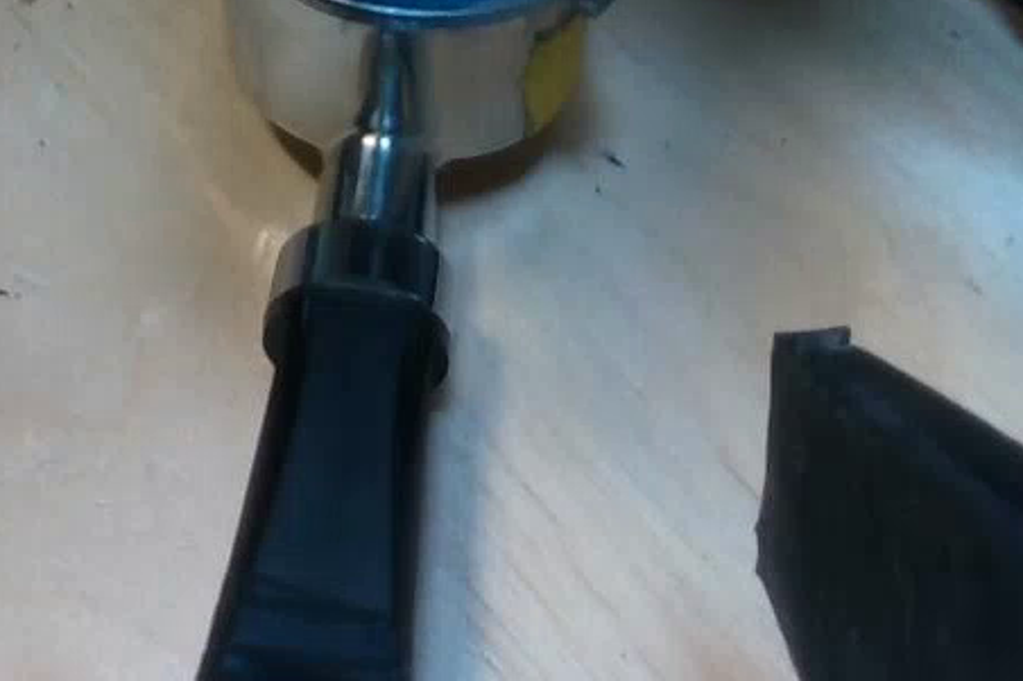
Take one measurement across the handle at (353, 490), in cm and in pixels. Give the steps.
Physical span ≈ 2.0 cm
Edge pixels: (252, 479), (418, 498)
Span in the image = √((418 - 252)² + (498 - 479)²) = 167 px
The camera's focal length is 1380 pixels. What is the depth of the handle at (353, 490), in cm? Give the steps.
Depth = focal length × physical span / span in the image = 1380 × 2.0 / 167 = 16.5 cm
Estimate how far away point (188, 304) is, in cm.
21.1
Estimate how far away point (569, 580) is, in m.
0.187
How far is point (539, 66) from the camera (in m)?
0.203
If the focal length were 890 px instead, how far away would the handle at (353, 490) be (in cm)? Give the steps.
Depth = focal length × physical span / span in the image = 890 × 2.0 / 167 = 10.7 cm
